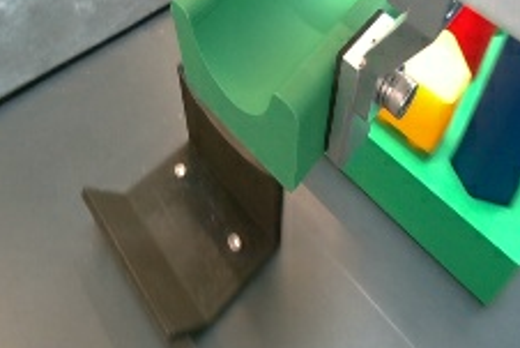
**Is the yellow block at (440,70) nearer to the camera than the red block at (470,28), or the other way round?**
the yellow block

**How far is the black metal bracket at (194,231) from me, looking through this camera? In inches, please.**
11.6 in

